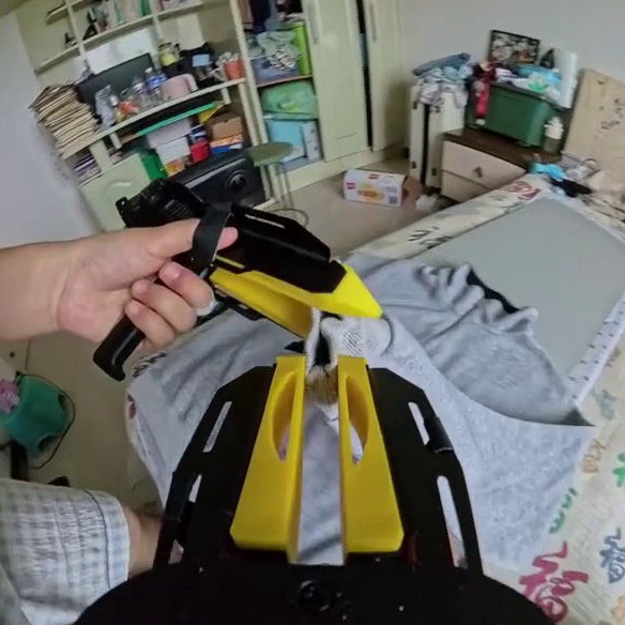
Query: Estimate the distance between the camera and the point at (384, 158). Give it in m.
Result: 3.29
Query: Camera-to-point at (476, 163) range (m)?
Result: 1.86
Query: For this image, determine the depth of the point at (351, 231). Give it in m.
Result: 2.25
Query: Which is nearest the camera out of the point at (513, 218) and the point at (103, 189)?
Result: point at (513, 218)
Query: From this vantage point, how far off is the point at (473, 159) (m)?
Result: 1.87
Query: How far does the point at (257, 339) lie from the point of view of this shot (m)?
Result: 0.71
